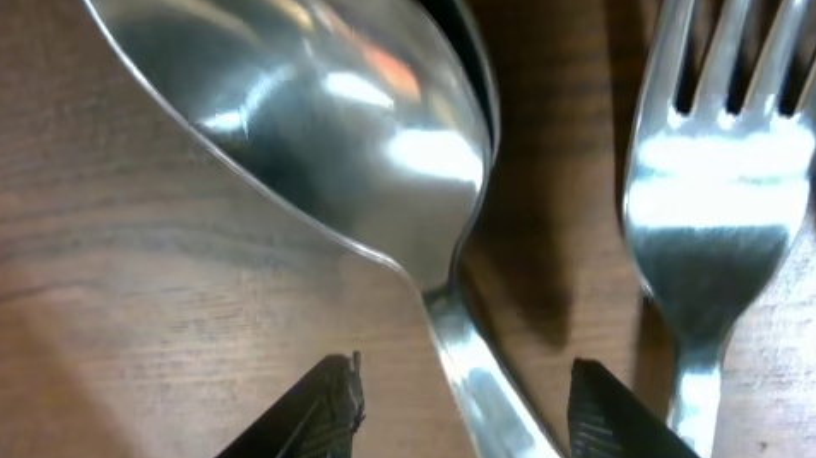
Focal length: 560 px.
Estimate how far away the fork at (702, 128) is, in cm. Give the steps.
Physical span ≈ 2.6 cm
Endpoints: (639, 106), (815, 168)
Span in the image = √((815 − 639)² + (168 − 106)²) = 187 px
Distance = focal length × physical span / span in the image = 560 × 2.6 / 187 = 7.8 cm
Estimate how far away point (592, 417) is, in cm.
7.8
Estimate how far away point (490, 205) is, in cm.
9.6
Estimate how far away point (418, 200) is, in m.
0.087
